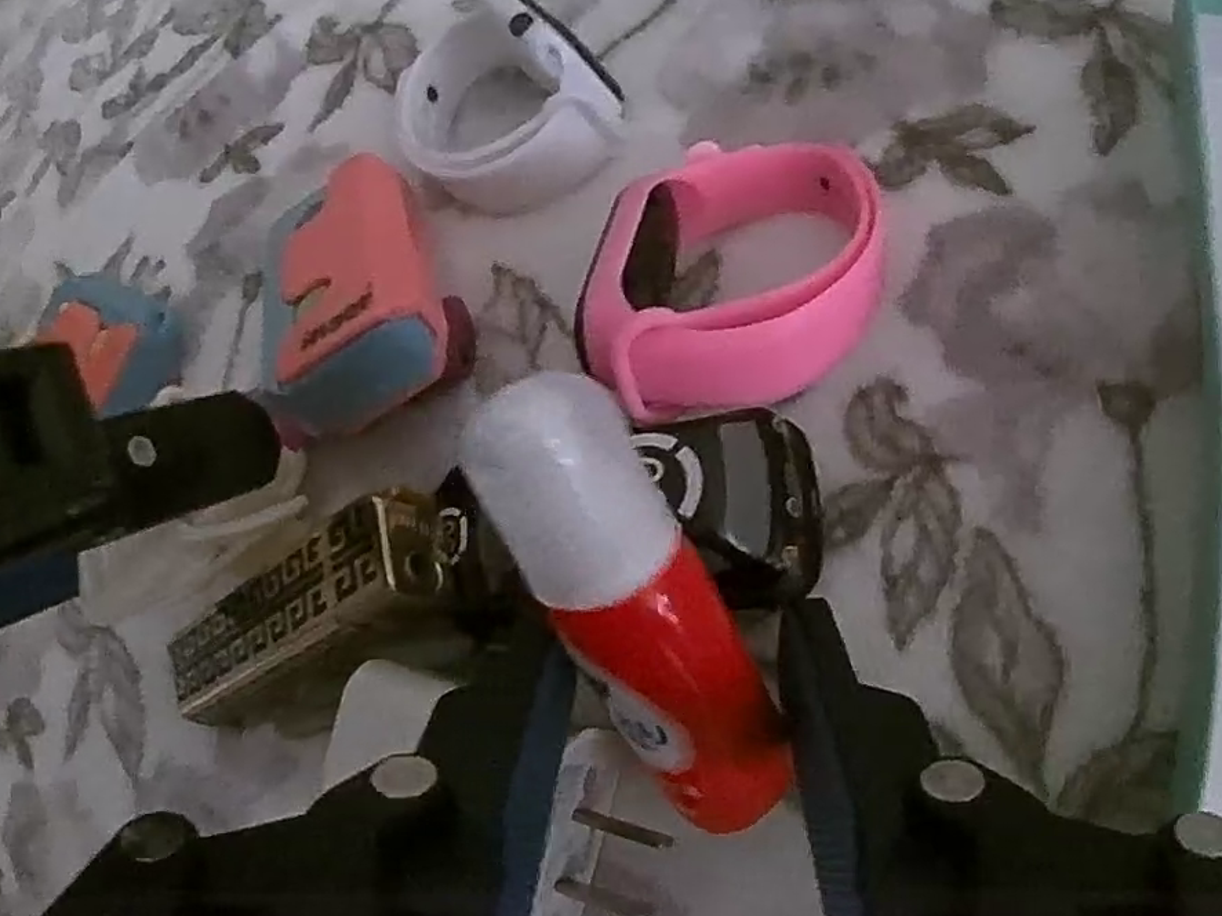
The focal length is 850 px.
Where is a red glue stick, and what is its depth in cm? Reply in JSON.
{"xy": [549, 460], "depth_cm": 8.8}
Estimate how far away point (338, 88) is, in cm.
23.3
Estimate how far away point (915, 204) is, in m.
0.156
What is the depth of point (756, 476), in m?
0.124
